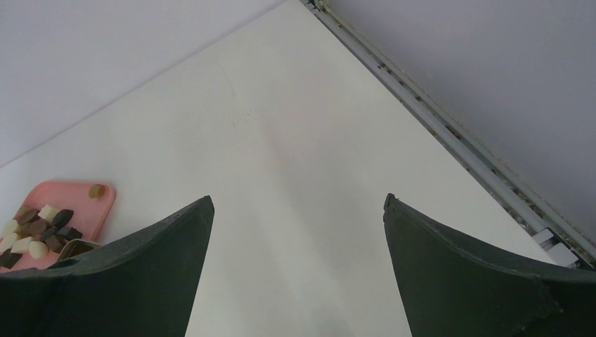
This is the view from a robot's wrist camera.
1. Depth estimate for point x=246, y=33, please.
Around 65.0 cm.
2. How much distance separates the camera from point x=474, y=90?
Around 39.4 cm.
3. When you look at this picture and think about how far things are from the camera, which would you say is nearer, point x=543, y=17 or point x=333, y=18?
Point x=543, y=17.
